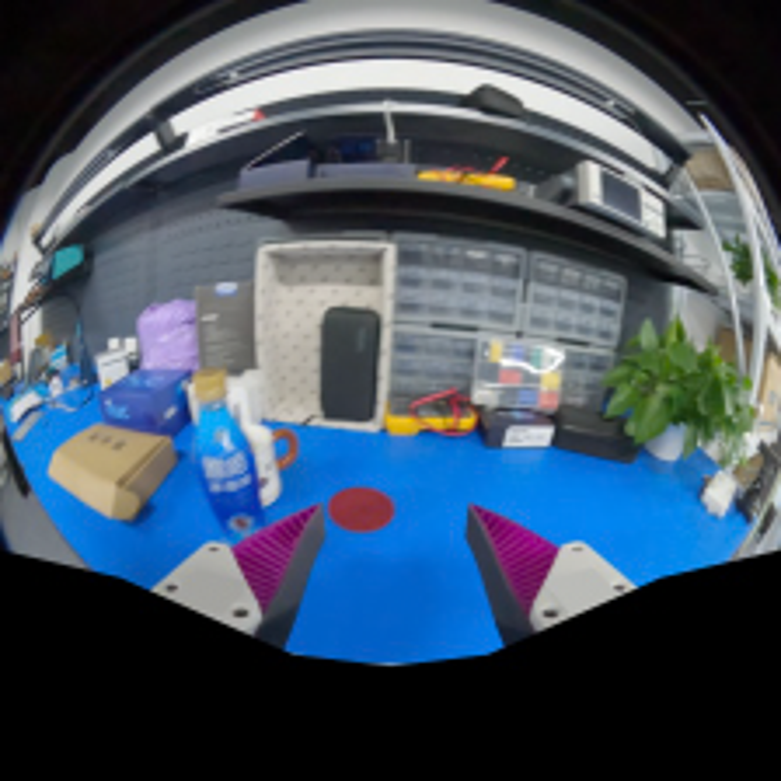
Width-wise, the dark door near x=350, y=364 comes in at 9.6 cm.
Measured point to point, the flat red round coaster near x=364, y=510 and the dark door near x=350, y=364 are 26.4 cm apart.
Of the two, the flat red round coaster near x=364, y=510 and the purple bag near x=165, y=339, the one nearest the camera is the flat red round coaster.
In this image, the depth of the blue table near x=489, y=472 is roughly 48.1 cm.
The longest side of the dark door near x=350, y=364 is approximately 21.1 cm.
